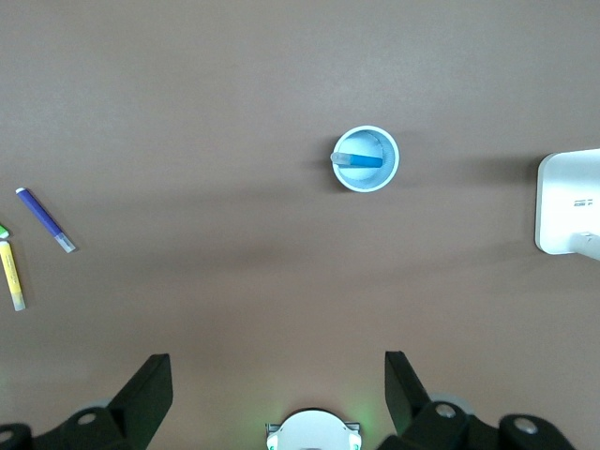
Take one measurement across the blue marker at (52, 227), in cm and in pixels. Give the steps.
True size ≈ 13.1 cm
Opposite edges: (19, 188), (72, 250)
Size in the image = sqrt((72 - 19)^2 + (250 - 188)^2) = 82 px
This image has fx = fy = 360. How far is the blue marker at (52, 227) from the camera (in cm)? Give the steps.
Distance = focal length * true size / size in the image = 360 * 13.1 / 82 = 57.5 cm
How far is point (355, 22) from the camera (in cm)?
53.5
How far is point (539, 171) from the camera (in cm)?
57.7
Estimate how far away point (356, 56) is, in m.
0.55
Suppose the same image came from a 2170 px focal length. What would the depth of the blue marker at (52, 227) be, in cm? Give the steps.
Distance = focal length * true size / size in the image = 2170 * 13.1 / 82 = 346.7 cm
